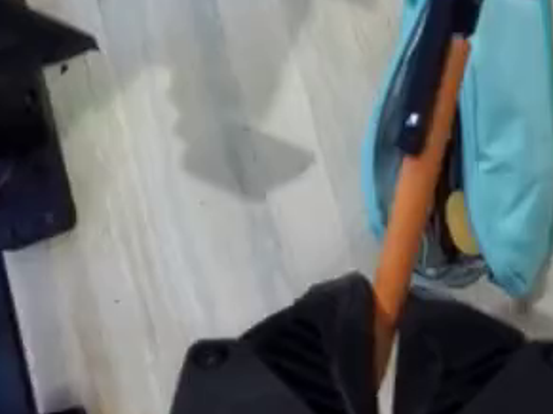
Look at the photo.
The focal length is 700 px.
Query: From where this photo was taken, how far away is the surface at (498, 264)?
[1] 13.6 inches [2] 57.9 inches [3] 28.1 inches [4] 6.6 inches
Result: 1
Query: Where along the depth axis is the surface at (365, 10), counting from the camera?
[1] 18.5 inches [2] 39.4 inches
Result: 1
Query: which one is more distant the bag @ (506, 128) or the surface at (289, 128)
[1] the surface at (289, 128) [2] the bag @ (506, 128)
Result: 1
